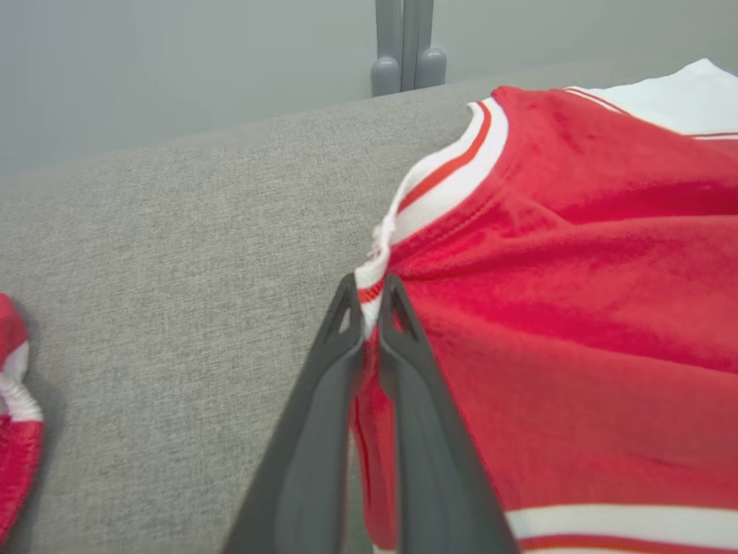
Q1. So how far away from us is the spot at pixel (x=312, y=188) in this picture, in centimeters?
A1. 19.1 cm

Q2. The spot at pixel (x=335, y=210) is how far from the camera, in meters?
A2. 0.180 m

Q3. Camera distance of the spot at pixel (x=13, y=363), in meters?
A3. 0.138 m

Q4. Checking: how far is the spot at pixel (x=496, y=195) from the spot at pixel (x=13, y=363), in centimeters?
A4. 19.6 cm

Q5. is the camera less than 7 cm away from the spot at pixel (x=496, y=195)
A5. Nope

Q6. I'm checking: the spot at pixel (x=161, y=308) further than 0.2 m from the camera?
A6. Nope

